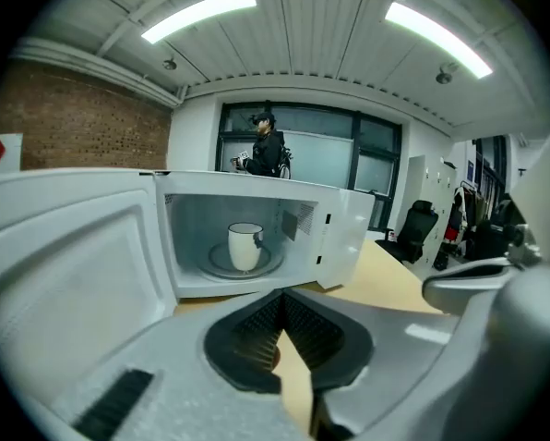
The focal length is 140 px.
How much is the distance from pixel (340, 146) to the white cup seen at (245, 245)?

~2.82 m.

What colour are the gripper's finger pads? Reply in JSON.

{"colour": "black"}

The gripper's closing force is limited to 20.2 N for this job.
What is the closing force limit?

The closing force limit is 20.2 N.

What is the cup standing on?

The cup is standing on the round turntable inside the microwave.

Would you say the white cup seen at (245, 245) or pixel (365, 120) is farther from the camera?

Pixel (365, 120).

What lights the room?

Bright ceiling strip lights

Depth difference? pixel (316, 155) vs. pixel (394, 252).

~1.10 m.

